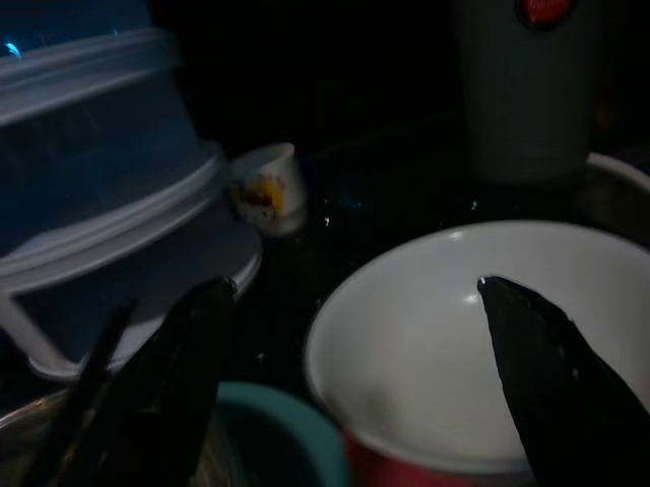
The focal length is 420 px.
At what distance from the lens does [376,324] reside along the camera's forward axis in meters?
0.234

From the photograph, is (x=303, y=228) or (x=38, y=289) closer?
(x=38, y=289)

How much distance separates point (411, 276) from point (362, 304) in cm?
4.0

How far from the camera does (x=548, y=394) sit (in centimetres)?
7.6

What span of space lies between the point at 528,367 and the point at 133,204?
311mm

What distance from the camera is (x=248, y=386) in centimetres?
22.8

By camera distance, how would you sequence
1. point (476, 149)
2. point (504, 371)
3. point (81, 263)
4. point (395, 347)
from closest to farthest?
point (504, 371) < point (395, 347) < point (81, 263) < point (476, 149)

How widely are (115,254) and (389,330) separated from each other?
22.2 cm

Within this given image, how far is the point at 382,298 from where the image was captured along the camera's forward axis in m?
0.245

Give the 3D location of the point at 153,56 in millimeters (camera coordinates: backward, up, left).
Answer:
(-315, 142, 136)

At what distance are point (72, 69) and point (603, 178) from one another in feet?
1.567

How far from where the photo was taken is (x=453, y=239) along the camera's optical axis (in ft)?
0.840

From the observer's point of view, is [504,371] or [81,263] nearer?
[504,371]

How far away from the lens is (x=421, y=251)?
0.260 meters

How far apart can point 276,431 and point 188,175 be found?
9.22 inches

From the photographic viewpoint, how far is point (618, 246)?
0.619 ft

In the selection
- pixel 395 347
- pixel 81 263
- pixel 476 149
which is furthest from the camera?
pixel 476 149

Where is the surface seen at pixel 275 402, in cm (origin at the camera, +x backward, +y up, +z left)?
(-21.4, -8.4, 2.8)

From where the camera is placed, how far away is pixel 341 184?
1.737 feet

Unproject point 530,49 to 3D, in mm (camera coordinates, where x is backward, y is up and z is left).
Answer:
(-364, 170, -178)

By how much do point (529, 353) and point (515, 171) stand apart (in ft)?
1.247

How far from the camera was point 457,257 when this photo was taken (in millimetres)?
252
